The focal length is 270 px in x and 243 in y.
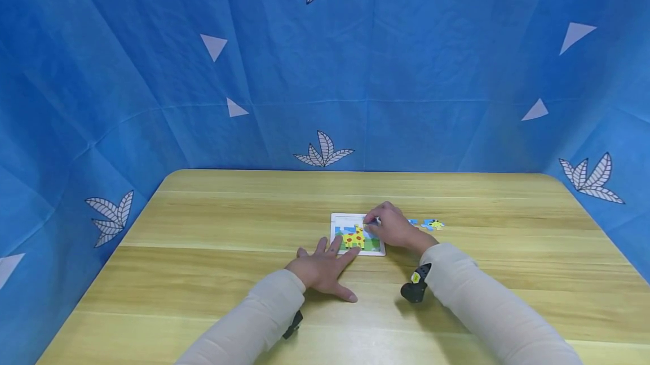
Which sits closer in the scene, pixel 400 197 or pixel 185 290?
pixel 185 290

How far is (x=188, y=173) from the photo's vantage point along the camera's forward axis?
0.745 meters

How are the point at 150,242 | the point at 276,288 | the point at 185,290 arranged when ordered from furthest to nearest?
the point at 150,242 > the point at 185,290 > the point at 276,288

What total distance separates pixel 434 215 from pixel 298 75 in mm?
439

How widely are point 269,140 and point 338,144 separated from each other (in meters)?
0.170

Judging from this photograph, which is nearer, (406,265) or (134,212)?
(406,265)

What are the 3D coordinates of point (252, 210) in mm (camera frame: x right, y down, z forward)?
(-169, 72, 635)

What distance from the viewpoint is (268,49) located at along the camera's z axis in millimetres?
494

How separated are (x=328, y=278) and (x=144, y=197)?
0.512 meters

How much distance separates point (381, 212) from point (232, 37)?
1.509 feet

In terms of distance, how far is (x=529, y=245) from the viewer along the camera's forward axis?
55.7 centimetres

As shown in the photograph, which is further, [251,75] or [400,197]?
[400,197]

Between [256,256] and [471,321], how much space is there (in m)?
0.375

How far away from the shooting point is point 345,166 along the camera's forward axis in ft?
2.387

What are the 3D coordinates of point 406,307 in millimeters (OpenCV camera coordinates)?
(139, 237, 480)

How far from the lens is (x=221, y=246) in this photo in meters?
0.571

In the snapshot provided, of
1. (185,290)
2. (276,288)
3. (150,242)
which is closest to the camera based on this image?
(276,288)

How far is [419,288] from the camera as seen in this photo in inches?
17.27

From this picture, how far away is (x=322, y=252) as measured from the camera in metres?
0.520

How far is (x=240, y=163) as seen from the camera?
2.456 ft

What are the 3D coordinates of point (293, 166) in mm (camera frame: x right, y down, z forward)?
(-85, -47, 730)

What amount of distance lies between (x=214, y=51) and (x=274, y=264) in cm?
46.9

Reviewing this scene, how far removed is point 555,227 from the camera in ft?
1.926
